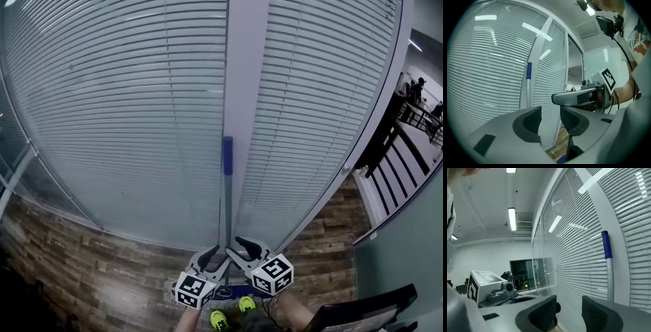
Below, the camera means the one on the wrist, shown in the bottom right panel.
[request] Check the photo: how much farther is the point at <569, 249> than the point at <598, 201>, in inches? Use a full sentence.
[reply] The difference in camera distance, the point at <569, 249> minus the point at <598, 201>, is 11.0 inches.
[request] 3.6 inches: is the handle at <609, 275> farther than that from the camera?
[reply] Yes.
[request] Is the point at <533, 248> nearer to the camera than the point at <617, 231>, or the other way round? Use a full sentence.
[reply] Looking at the point at <617, 231> and the point at <533, 248>, the camera sits closer to the point at <617, 231>.
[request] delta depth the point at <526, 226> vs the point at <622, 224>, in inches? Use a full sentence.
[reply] Relative to the point at <622, 224>, the point at <526, 226> is further back by 135.6 inches.
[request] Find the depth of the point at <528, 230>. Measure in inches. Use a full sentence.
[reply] Measured from the camera, the point at <528, 230> is 145.3 inches away.
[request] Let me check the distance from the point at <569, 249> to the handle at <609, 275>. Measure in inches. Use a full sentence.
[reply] The Euclidean distance from the point at <569, 249> to the handle at <609, 275> measures 16.3 inches.
